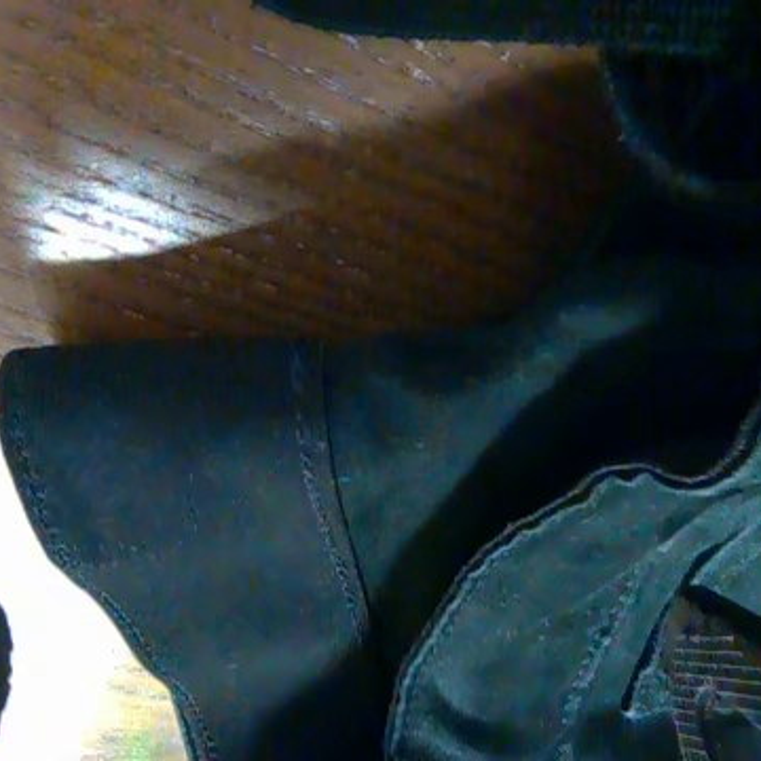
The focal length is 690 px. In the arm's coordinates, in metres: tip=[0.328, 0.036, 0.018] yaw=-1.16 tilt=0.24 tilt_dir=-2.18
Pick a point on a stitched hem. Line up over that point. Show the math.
Stitched hem: pixel (316, 455)
Where the gripper would land: (307, 560)
Offset right in the picture ≈ 0.002 m
Offset up in the picture ≈ 0.018 m
Picture right, in the arm's axes = (cos(yaw), sin(yaw)) = (cos(-1.16), sin(-1.16)) = (0.399, -0.917)
Picture up, in the arm's axes = (-sin(yaw), cos(yaw)) = (0.917, 0.399)
Move = offset right · picture right + offset up · picture up = 0.002 · (0.399, -0.917) + 0.018 · (0.917, 0.399) = (0.017, 0.005) m
Target = tip + move = (0.328, 0.036) + (0.017, 0.005) = (0.345, 0.041) m
Distance to move = √(0.017² + 0.005²) = 0.018 m
Already lined up (within 0.02 m)? 0.018 < 0.02, so yes
